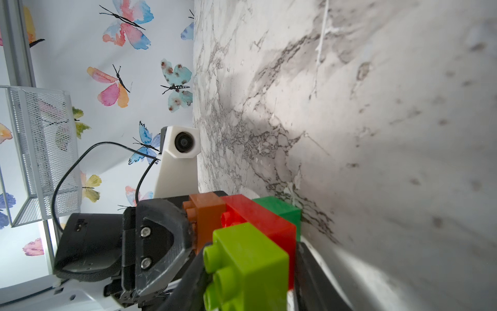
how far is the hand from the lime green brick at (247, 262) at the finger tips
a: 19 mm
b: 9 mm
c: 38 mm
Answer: c
